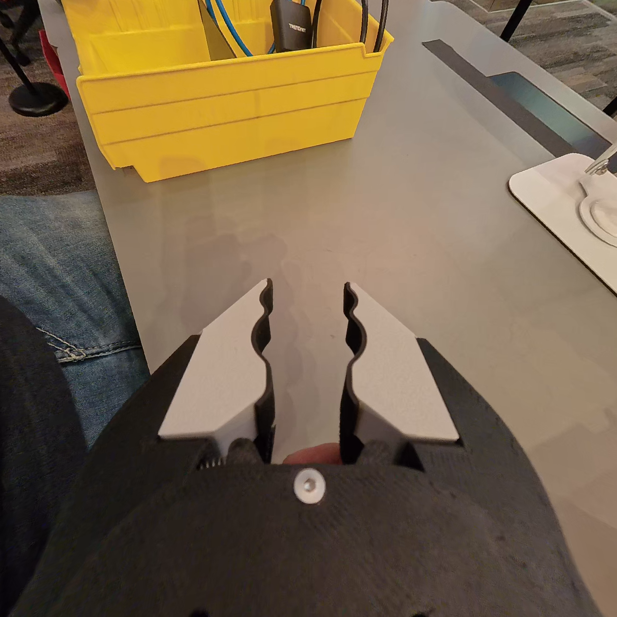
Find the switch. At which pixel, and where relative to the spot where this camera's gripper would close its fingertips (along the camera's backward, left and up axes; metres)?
[291,25], offset (-0.171, 0.022, 0.340)

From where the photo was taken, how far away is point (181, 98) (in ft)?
0.74

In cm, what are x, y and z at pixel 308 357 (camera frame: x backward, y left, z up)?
(-22.4, 0.0, -4.2)

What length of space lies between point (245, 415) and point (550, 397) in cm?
28.6

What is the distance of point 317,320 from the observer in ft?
0.78

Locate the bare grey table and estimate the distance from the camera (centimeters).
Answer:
[400,200], 31.1 centimeters

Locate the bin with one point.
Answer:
(227,110)

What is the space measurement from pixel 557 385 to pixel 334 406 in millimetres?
206

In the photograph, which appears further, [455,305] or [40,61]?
[40,61]

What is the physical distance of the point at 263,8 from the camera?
0.34m

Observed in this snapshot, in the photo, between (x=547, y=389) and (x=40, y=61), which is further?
(x=40, y=61)

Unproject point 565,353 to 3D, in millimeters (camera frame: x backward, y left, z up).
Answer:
(-247, -245, -43)

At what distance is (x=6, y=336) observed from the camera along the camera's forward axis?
19.2 cm

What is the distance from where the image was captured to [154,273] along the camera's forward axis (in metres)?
0.24

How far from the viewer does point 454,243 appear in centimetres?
29.1

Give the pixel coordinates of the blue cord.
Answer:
(231, 29)

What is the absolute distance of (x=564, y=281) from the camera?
282 millimetres

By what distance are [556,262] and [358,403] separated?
1.164ft

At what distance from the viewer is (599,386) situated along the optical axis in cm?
23.6

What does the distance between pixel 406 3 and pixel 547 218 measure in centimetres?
58.7

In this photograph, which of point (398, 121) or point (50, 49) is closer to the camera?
point (398, 121)
